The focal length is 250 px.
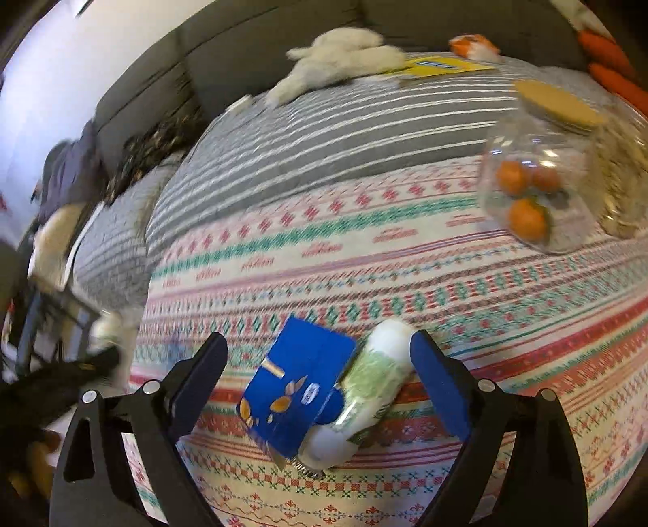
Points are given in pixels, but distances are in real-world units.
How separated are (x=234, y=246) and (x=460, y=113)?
0.33 meters

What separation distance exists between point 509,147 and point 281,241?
9.24 inches

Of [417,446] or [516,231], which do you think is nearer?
[417,446]

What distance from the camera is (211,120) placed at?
0.64 meters

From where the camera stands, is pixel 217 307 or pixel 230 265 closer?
pixel 217 307

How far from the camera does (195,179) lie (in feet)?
1.14

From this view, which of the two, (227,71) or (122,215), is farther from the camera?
(227,71)

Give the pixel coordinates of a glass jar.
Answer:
(538, 174)

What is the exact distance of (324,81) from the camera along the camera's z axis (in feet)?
1.21

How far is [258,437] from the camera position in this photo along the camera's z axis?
138 millimetres

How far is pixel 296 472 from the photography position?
0.14 meters

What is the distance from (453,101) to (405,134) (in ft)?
0.30

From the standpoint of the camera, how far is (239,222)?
30.0 cm

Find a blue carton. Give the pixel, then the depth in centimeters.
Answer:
(295, 393), 14.5 centimeters

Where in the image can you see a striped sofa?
[344, 122]

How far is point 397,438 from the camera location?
0.13m

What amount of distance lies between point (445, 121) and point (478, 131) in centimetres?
4.5

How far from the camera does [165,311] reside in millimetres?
277

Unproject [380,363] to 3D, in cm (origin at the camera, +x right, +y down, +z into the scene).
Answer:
(3.6, 5.6, 13.6)

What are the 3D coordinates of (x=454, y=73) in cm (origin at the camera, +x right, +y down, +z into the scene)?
(22.1, -31.6, 26.7)

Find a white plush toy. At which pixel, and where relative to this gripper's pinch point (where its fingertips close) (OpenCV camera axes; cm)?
(339, 57), offset (3.7, -41.6, 20.1)
